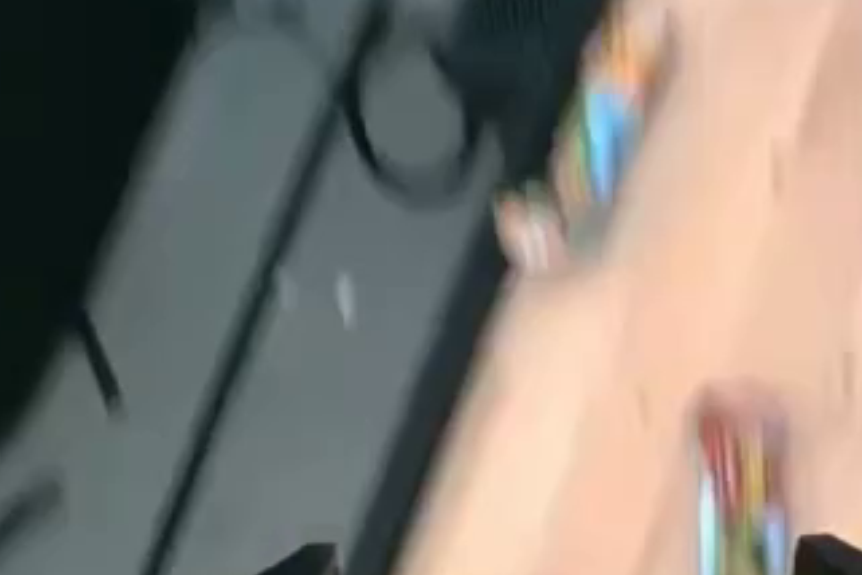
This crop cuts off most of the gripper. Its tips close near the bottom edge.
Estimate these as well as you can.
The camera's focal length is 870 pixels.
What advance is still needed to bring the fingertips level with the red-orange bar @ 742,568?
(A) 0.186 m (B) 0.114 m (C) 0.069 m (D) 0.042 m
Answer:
A
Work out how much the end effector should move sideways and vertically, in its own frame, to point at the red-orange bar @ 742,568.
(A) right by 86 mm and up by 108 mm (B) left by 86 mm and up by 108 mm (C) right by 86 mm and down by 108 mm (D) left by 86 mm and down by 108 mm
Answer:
C
